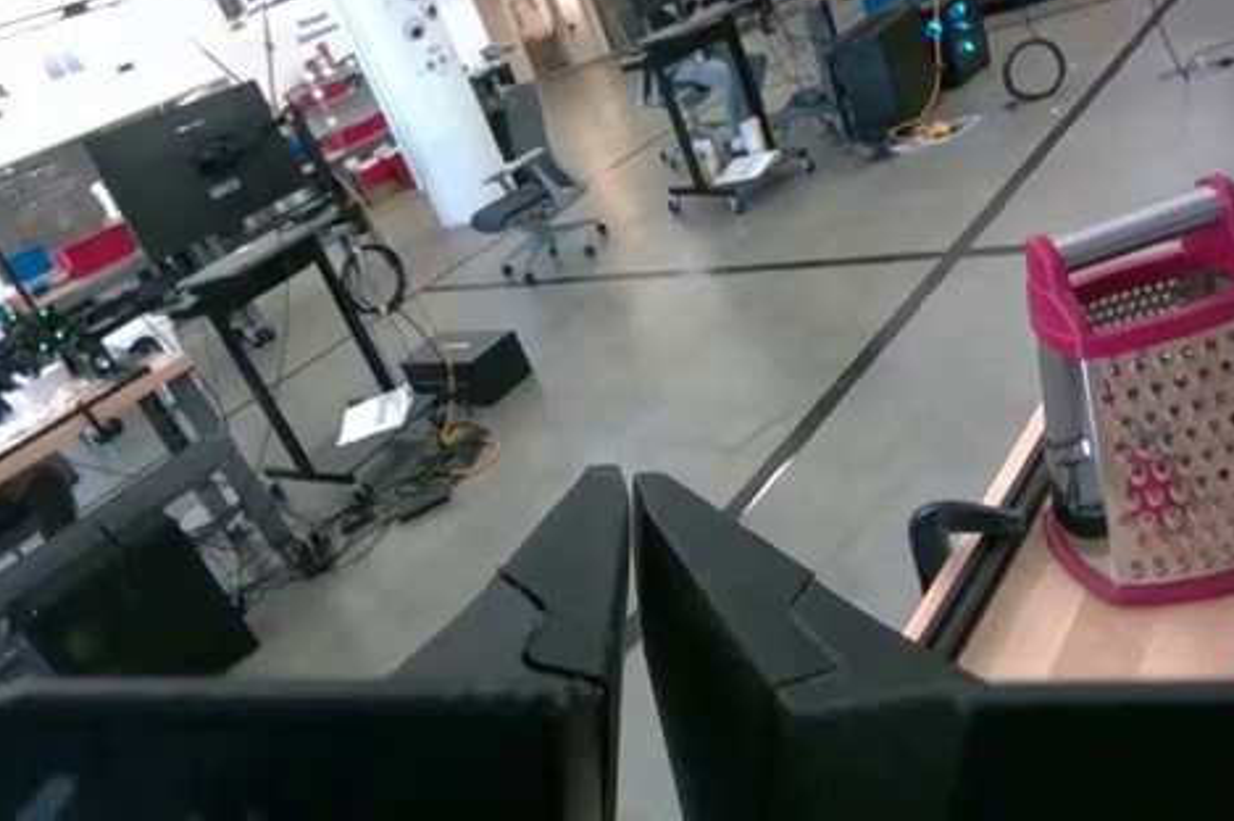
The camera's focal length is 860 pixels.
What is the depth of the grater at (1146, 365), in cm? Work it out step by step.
Actual size ≈ 24.5 cm
Edges: (1106, 221), (1211, 597)
Size in the image = √((1211 − 1106)² + (597 − 221)²) = 390 px
Distance from the camera = focal length × actual size / size in the image = 860 × 24.5 / 390 = 54.0 cm
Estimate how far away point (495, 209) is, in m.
4.821
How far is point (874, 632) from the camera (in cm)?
6.5
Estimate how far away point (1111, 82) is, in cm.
380.2
